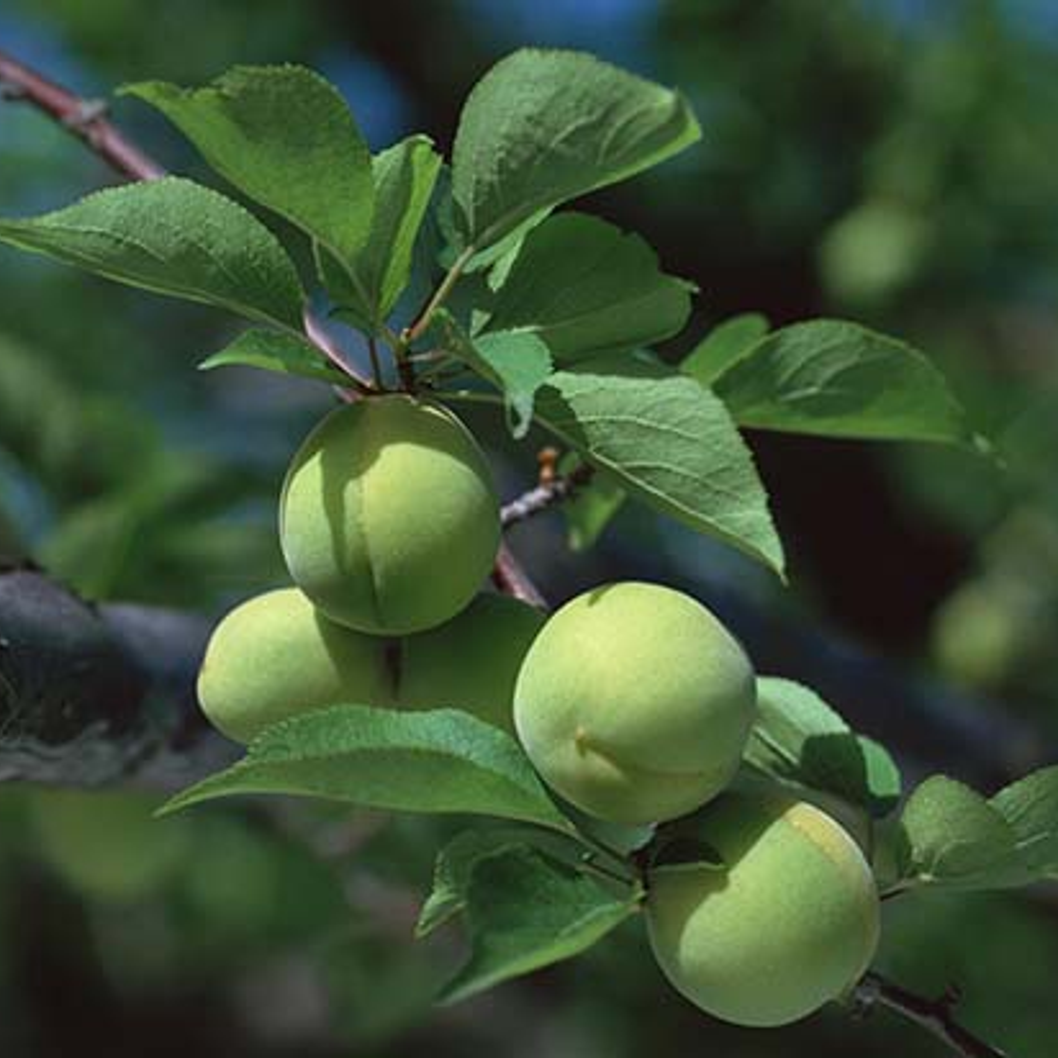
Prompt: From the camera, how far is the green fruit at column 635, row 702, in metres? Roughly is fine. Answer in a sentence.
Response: The range from the camera to the green fruit at column 635, row 702 is 0.39 metres.

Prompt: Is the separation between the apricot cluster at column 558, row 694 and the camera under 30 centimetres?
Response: no

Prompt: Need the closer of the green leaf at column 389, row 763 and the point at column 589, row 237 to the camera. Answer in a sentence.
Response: Of the two, the green leaf at column 389, row 763 and the point at column 589, row 237, the one nearest the camera is the green leaf at column 389, row 763.

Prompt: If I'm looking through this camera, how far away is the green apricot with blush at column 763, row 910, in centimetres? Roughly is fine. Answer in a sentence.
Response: The green apricot with blush at column 763, row 910 appears at a camera distance of 39 centimetres.

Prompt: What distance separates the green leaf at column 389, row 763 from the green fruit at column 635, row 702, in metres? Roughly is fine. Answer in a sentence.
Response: distance from the green leaf at column 389, row 763 to the green fruit at column 635, row 702 is roughly 0.04 metres

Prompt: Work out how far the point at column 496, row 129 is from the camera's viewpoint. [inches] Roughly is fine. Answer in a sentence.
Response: From the lens, the point at column 496, row 129 is about 16 inches away.

